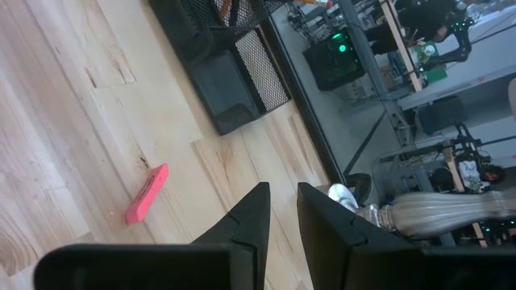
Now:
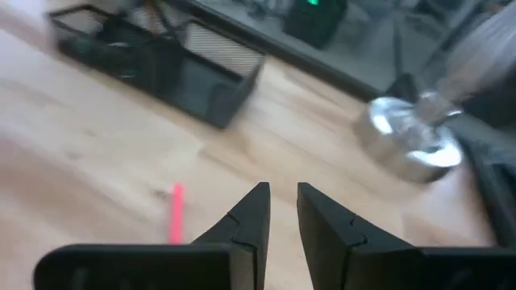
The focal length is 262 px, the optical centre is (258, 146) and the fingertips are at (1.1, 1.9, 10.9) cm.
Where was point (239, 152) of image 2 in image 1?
[220, 162]
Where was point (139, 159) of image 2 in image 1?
[143, 119]
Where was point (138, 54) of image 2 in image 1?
[201, 32]
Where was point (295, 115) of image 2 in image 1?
[276, 156]
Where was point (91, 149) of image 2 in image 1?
[112, 87]
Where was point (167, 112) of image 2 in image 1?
[187, 90]
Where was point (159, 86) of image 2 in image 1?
[196, 64]
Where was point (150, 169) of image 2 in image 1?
[147, 133]
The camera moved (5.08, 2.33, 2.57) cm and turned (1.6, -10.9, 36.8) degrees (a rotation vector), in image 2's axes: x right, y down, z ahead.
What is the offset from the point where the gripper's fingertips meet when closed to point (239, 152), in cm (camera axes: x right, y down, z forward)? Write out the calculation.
Same point in image 1: (220, 162)
Lens distortion: small
With the camera's turn undone = (220, 162) rotated by (-1.6, 10.9, -36.8) degrees = (286, 173)
Disparity in x = 286 - 239 = 47 px
Pixels from centre = 286 - 258 = 28 px
Depth = (focal length * move right - pixels from centre * move ahead) / disparity = (262 * 5.08 - 28 * 2.57) / 47 = (1330.96 - 71.96) / 47 = 1259 / 47 = 26.8 cm
Right of the camera = (x - centre x) * depth / focal length = (239 - 258) * 26.8 / 262 = -1.9 cm
Down from the camera = (y - centre y) * depth / focal length = (152 - 146) * 26.8 / 262 = 0.6 cm
Offset = (right, down, depth) - fingertips = (-1.9, 0.6, 26.8) - (1.1, 1.9, 10.9) = (-3.0, -1.3, 15.9) cm
Between the fingers? no
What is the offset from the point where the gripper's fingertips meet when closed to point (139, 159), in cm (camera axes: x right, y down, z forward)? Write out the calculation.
Same point in image 1: (143, 119)
Lens distortion: small
With the camera's turn undone = (143, 119) rotated by (-1.6, 10.9, -36.8) degrees = (204, 182)
Disparity in x = 204 - 139 = 65 px
Pixels from centre = 204 - 258 = -54 px
Depth = (focal length * move right - pixels from centre * move ahead) / disparity = (262 * 5.08 - (-54) * 2.57) / 65 = (1330.96 - (-138.78)) / 65 = 1469.74 / 65 = 22.6 cm
Right of the camera ≈ -10.4 cm
Down from the camera ≈ 1.2 cm
Offset = (right, down, depth) - fingertips = (-10.4, 1.2, 22.6) - (1.1, 1.9, 10.9) = (-11.5, -0.7, 11.7) cm
Between the fingers? no
